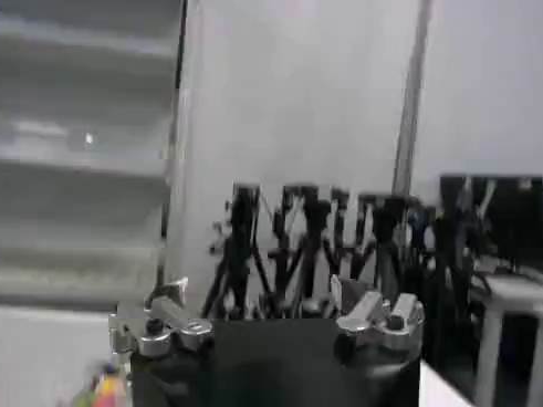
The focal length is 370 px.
[INFO] the point at (503, 180) distance to camera: 1.46 m
[INFO] the point at (63, 97) z distance from camera: 1.33 m
[INFO] estimated depth of the point at (110, 42): 1.12 m
[INFO] the point at (357, 167) distance to camera: 1.82 m
[INFO] measured distance the point at (148, 90) to the point at (63, 97): 0.31 m
